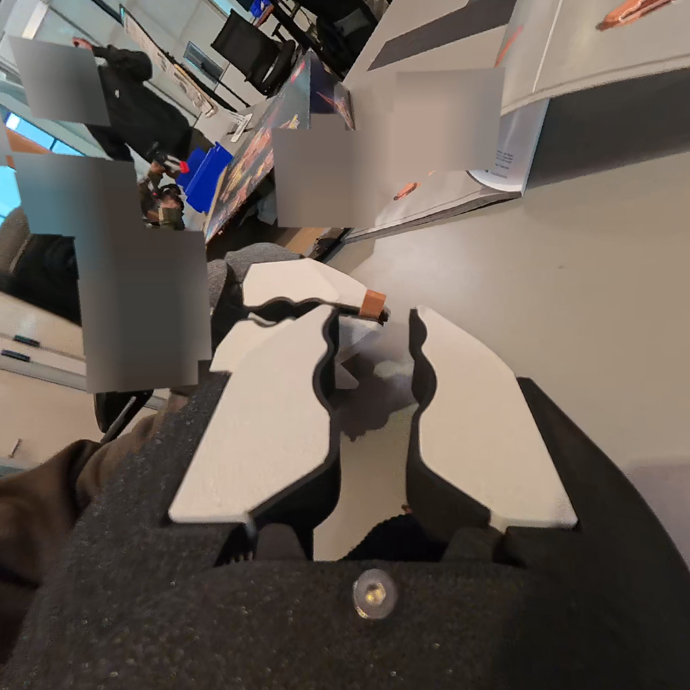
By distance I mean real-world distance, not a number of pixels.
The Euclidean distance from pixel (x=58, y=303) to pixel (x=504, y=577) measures 0.208 m.
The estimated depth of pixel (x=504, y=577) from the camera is 0.051 m.
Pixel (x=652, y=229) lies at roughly 0.156 m from the camera.
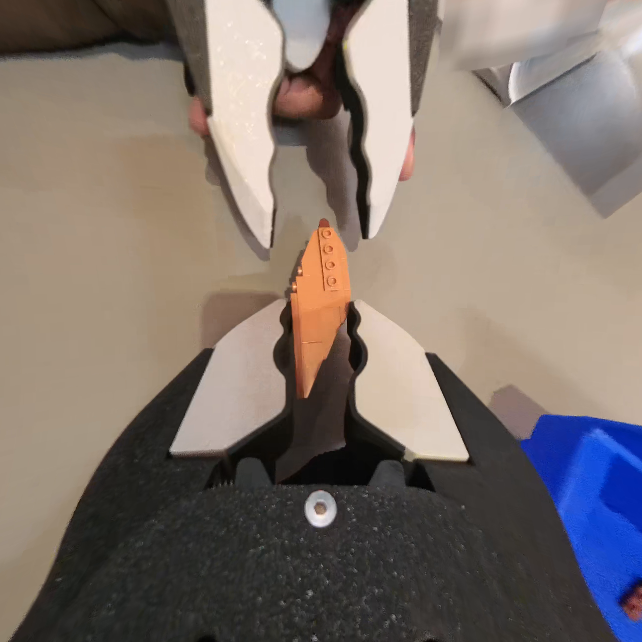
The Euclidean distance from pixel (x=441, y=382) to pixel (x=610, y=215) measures 0.246 m.
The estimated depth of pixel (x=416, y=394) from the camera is 0.079 m.
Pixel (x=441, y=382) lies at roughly 0.083 m from the camera.
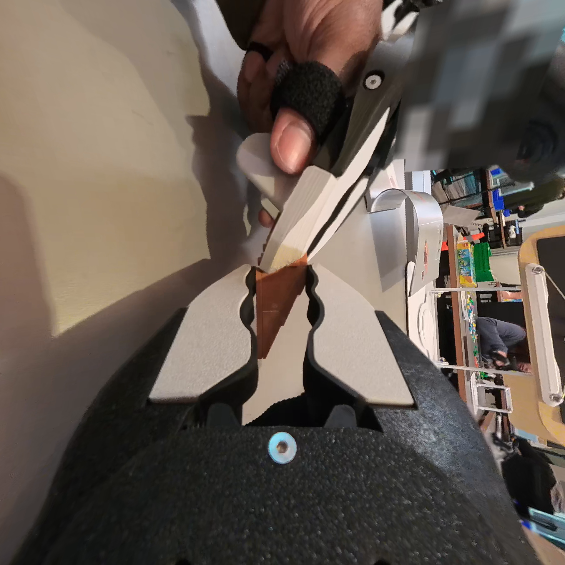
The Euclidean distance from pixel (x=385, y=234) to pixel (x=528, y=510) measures 3.733 m.
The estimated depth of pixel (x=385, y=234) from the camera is 0.370 m.
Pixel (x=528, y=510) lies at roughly 2.303 m from the camera.
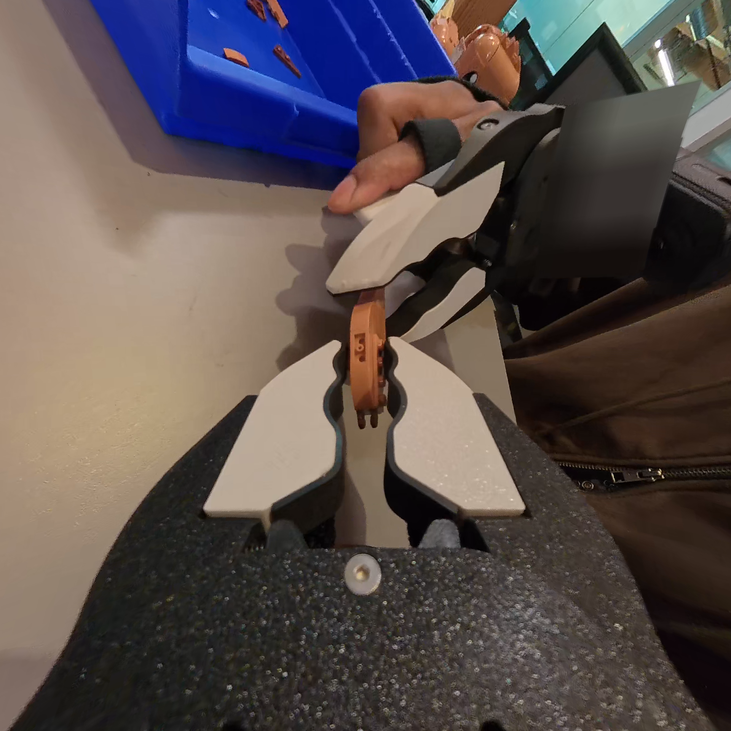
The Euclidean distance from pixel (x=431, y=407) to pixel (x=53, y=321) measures 0.139 m.
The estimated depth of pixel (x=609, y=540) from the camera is 0.058 m.
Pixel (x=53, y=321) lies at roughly 0.113 m from the camera.
